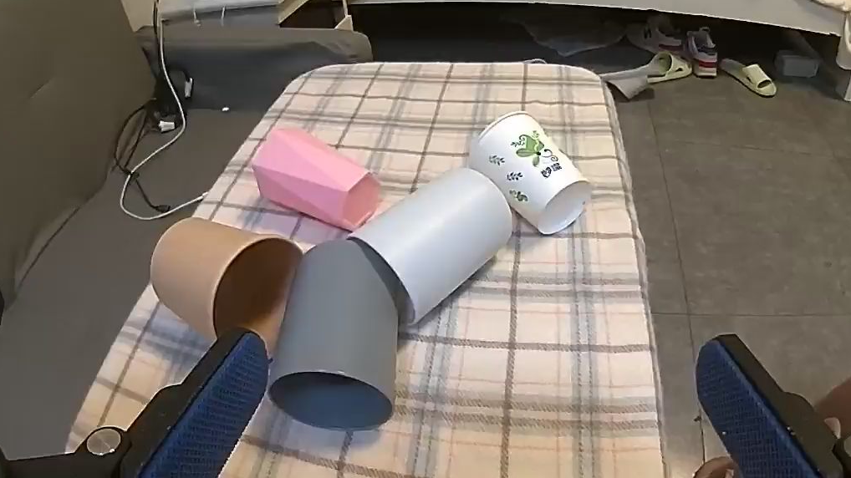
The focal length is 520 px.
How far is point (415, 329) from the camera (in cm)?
33.5
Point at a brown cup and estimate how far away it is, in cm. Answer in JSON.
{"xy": [236, 288], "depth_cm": 33.7}
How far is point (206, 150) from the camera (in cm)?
87.0
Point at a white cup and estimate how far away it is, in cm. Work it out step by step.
Pixel: (515, 153)
Endpoints: (488, 128), (577, 217)
Span in pixels = √((577 - 488)² + (217 - 128)²) = 126 px
Physical span ≈ 10.0 cm
Distance = focal length · physical span / span in pixels = 520 · 10.0 / 126 = 41.3 cm
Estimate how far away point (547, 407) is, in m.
0.29
